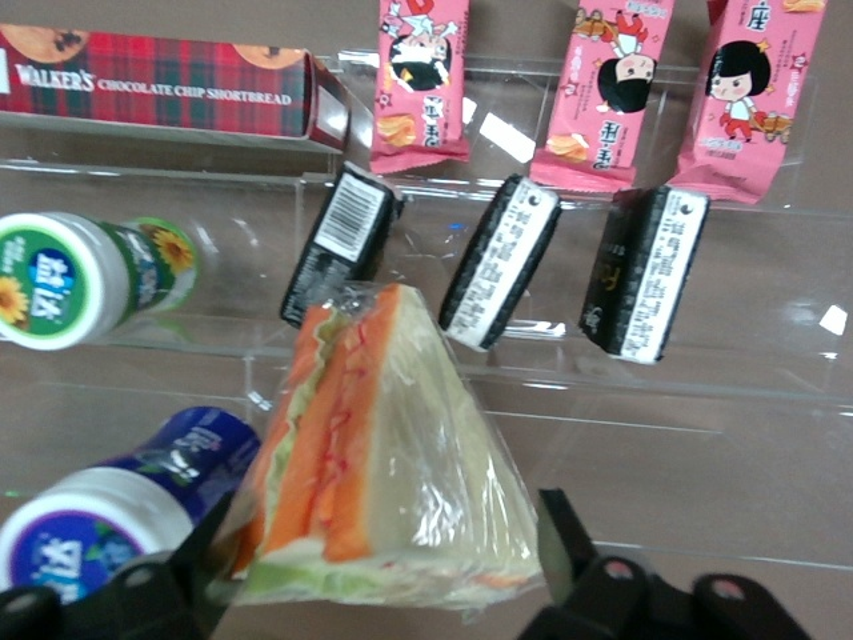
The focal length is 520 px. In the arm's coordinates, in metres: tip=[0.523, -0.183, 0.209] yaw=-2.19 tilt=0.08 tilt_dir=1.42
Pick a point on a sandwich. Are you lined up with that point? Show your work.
Sandwich: at (387, 460)
Spot straight below the gripper: (400, 497)
Offset right in the picture: about -0.001 m
Offset up in the picture: about 0.017 m
Picture right, in the arm's axes = (cos(yaw), sin(yaw)) = (cos(-2.19), sin(-2.19)) = (-0.580, -0.814)
Picture up, in the arm's axes = (-sin(yaw), cos(yaw)) = (0.814, -0.580)
Move = offset right * picture right + offset up * picture up = -0.001 * (-0.580, -0.814) + 0.017 * (0.814, -0.580) = (0.014, -0.009) m
New position = tip + move = (0.523, -0.183) + (0.014, -0.009) = (0.537, -0.192) m
Length of the move = sqrt(0.014^2 + (-0.009)^2) = 0.017 m
Lined up (within 0.02 m)? 0.017 < 0.02, so yes
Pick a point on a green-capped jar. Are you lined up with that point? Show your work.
Green-capped jar: at (75, 280)
Spot straight below the gripper: (400, 497)
Offset right in the picture: about -0.132 m
Offset up in the picture: about 0.063 m
Picture right, in the arm's axes = (cos(yaw), sin(yaw)) = (cos(-2.19), sin(-2.19)) = (-0.580, -0.814)
Picture up, in the arm's axes = (-sin(yaw), cos(yaw)) = (0.814, -0.580)
Move = offset right * picture right + offset up * picture up = -0.132 * (-0.580, -0.814) + 0.063 * (0.814, -0.580) = (0.128, 0.071) m
New position = tip + move = (0.523, -0.183) + (0.128, 0.071) = (0.651, -0.112) m
Length of the move = sqrt(0.128^2 + 0.071^2) = 0.146 m
Lined up (within 0.02 m)? 0.146 >= 0.02, so no
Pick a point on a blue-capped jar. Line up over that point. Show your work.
Blue-capped jar: at (107, 515)
Spot straight below the gripper: (400, 497)
Offset right in the picture: about -0.082 m
Offset up in the picture: about 0.000 m
Picture right, in the arm's axes = (cos(yaw), sin(yaw)) = (cos(-2.19), sin(-2.19)) = (-0.580, -0.814)
Picture up, in the arm's axes = (-sin(yaw), cos(yaw)) = (0.814, -0.580)
Move = offset right * picture right + offset up * picture up = -0.082 * (-0.580, -0.814) + 0.000 * (0.814, -0.580) = (0.048, 0.067) m
New position = tip + move = (0.523, -0.183) + (0.048, 0.067) = (0.571, -0.116) m
Length of the move = sqrt(0.048^2 + 0.067^2) = 0.082 m
Already lined up (within 0.02 m)? 0.082 >= 0.02, so no
